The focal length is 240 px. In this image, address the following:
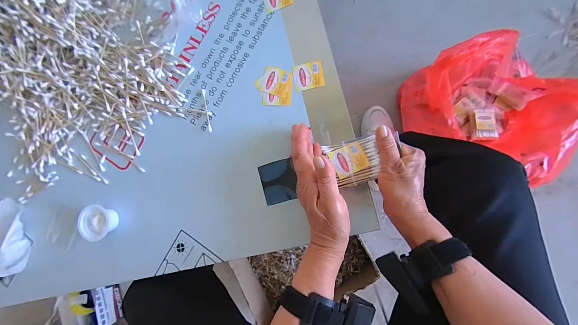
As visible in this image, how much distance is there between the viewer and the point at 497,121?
583 millimetres

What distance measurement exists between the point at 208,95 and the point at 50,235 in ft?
1.178

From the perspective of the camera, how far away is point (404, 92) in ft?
2.348

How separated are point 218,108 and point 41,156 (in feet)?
1.071

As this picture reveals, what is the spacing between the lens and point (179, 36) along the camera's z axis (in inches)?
15.83

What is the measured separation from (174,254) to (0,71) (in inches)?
16.12

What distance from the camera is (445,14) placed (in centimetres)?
77.5

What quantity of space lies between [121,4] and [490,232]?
0.624m

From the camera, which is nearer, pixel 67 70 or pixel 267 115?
pixel 267 115

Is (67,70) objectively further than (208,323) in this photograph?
No

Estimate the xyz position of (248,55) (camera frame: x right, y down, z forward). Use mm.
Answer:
(-63, -168, 384)

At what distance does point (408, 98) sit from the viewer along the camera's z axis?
2.262ft

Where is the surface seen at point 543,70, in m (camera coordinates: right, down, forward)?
(0.757, -0.272, 0.727)

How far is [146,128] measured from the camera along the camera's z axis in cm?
40.0

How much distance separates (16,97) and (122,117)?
0.185 meters

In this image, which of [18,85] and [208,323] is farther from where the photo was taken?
[208,323]

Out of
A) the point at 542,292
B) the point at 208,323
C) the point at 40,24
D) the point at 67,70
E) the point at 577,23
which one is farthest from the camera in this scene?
the point at 577,23

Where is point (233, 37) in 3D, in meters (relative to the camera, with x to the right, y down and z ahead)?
(-0.089, -0.198, 0.390)

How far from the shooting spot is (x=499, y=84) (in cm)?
58.1

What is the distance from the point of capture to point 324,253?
0.888ft

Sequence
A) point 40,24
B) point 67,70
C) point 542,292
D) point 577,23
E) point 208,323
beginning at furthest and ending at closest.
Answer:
1. point 577,23
2. point 208,323
3. point 67,70
4. point 40,24
5. point 542,292

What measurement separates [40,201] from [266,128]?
416mm

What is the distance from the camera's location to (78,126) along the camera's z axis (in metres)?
0.415
